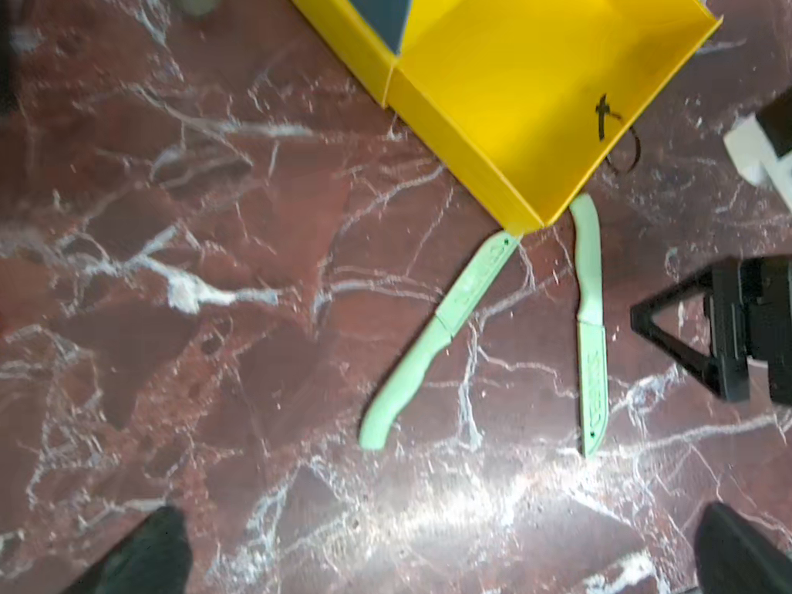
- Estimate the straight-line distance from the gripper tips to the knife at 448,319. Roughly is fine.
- about 25 cm
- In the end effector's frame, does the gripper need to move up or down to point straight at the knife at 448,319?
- down
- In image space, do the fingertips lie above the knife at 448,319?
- no
